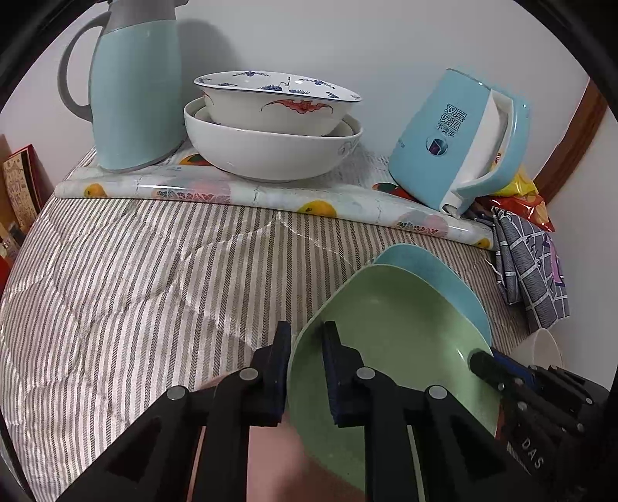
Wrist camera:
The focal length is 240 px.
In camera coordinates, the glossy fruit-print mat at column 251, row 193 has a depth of 20.5 centimetres.
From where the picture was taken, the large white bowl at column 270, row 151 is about 17.0 centimetres away.
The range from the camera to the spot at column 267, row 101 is 15.0 centimetres.
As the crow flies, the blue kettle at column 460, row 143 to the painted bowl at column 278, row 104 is 21.5 centimetres.
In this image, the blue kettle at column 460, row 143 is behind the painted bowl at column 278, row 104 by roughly 5.6 centimetres.
